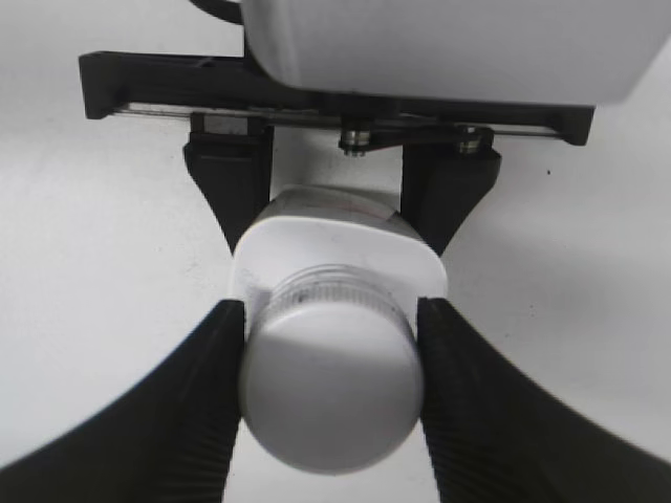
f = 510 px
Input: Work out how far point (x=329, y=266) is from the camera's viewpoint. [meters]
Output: 0.123 meters
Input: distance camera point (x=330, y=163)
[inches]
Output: 8.3 inches
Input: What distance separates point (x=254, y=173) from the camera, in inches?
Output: 5.8 inches
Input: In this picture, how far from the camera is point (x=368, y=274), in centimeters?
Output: 12.4 centimeters
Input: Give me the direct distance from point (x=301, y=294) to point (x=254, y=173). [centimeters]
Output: 5.2 centimeters
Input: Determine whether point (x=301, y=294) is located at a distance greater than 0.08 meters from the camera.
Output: yep
